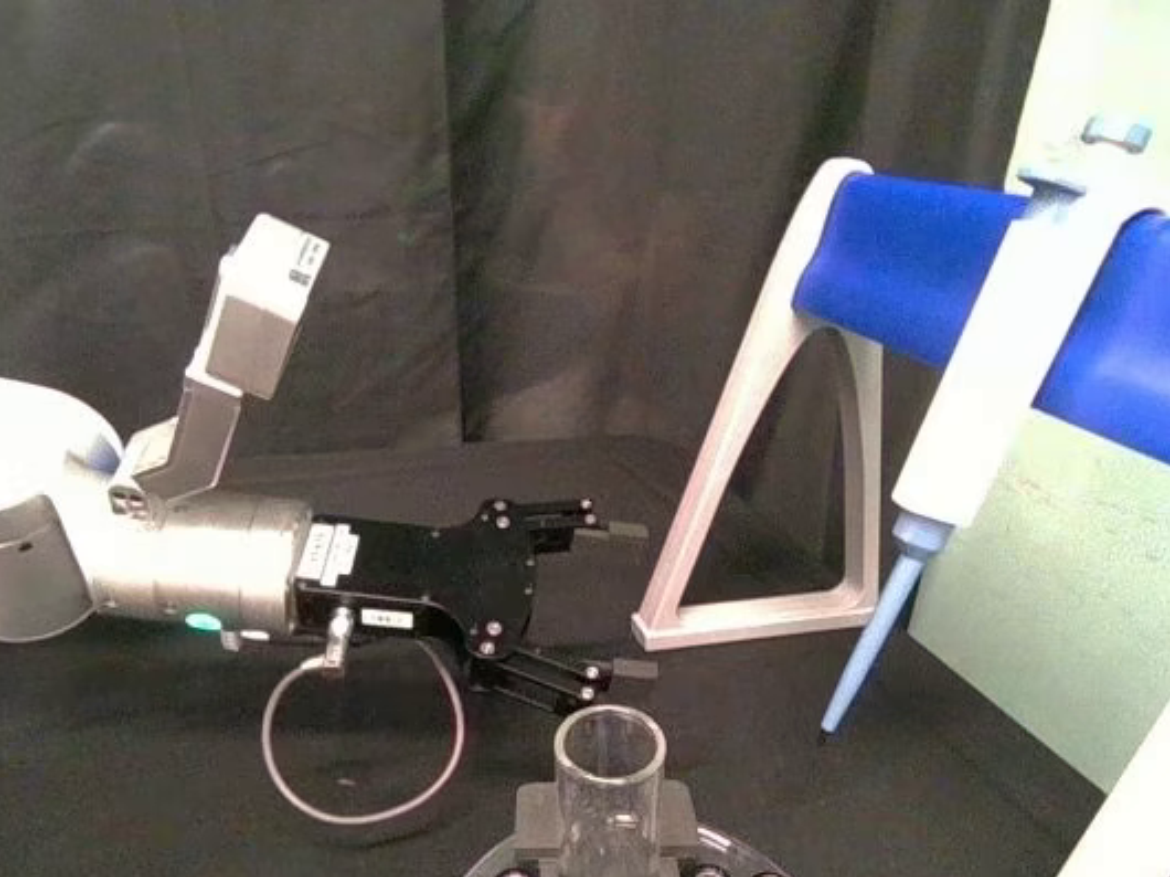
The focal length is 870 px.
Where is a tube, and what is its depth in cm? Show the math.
Pixel: (610, 749)
Edge pixels: (561, 846), (658, 846)
Apparent size = 658 - 561 = 97 px
Physical size ≈ 1.5 cm
Depth = focal length × physical size / apparent size = 870 × 1.5 / 97 = 13.5 cm
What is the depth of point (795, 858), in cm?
39.0
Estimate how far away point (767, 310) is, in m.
0.452
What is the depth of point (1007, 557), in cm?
84.0
